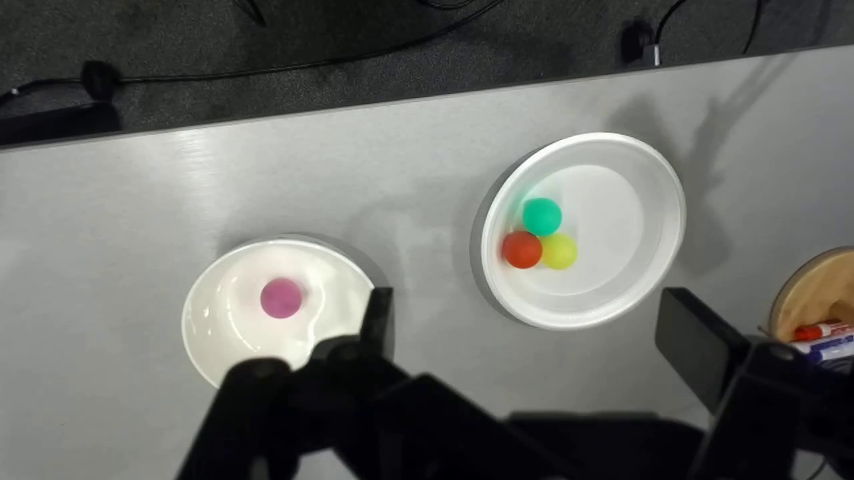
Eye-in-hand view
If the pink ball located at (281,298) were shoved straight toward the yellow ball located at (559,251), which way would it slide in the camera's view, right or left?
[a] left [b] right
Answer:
b
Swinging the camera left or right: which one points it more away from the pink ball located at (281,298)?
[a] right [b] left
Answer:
a
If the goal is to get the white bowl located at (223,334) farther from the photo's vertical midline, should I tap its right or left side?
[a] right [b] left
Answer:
a
